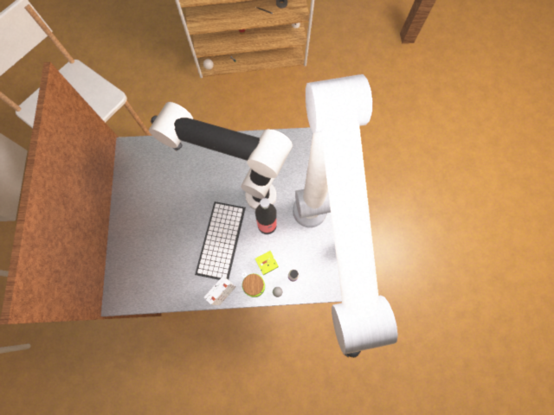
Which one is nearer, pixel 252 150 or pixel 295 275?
pixel 252 150

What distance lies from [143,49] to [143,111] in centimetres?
51.3

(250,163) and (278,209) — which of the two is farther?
(278,209)

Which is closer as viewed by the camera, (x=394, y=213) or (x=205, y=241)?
(x=205, y=241)

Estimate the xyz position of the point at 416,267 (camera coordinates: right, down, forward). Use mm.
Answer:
(828, 356, 2010)

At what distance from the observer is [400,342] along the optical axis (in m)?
1.888

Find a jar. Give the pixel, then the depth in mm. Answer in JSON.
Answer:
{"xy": [254, 285], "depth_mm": 1189}

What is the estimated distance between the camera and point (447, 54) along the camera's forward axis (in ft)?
8.062

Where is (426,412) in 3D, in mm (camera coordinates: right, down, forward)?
(787, 1083, 1788)

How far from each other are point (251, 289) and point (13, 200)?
179.1cm

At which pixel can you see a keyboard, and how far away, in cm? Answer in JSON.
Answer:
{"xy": [220, 241], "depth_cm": 133.0}

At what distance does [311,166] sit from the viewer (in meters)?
0.948

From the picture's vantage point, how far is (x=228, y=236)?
133.3 centimetres

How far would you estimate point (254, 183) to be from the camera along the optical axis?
45.53 inches

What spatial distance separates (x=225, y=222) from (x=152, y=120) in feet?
1.515

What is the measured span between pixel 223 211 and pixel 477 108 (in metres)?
1.983

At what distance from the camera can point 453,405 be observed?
179.8 centimetres

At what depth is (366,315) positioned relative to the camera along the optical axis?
71.6 centimetres

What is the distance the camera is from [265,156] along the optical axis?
91.7 centimetres

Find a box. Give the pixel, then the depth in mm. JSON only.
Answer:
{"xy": [220, 291], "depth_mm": 1113}
